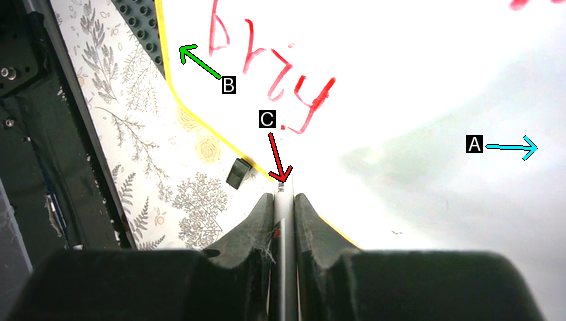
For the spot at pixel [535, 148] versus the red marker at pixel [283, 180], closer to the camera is the spot at pixel [535, 148].
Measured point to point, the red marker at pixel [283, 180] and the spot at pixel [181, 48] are 12.8 centimeters apart.
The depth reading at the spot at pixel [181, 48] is 20.1 centimeters.
